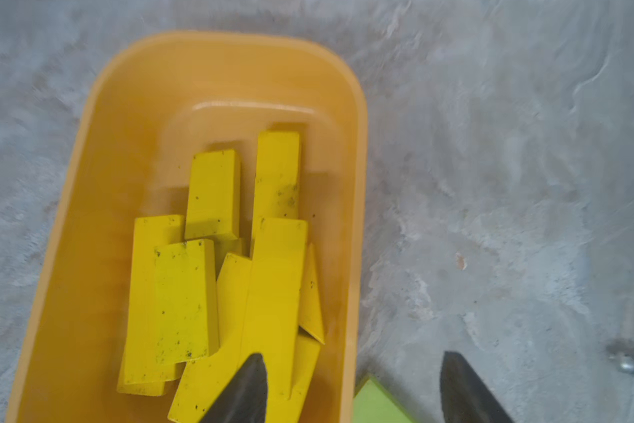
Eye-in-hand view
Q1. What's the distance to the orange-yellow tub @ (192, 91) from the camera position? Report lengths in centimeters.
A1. 25.0 cm.

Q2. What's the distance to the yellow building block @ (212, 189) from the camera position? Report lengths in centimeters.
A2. 22.7 cm.

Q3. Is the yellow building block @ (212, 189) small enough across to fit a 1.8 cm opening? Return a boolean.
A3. False

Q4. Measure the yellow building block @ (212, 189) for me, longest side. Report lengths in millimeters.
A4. 57 mm.

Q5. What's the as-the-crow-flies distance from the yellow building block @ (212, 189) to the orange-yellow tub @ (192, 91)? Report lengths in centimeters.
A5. 7.5 cm.

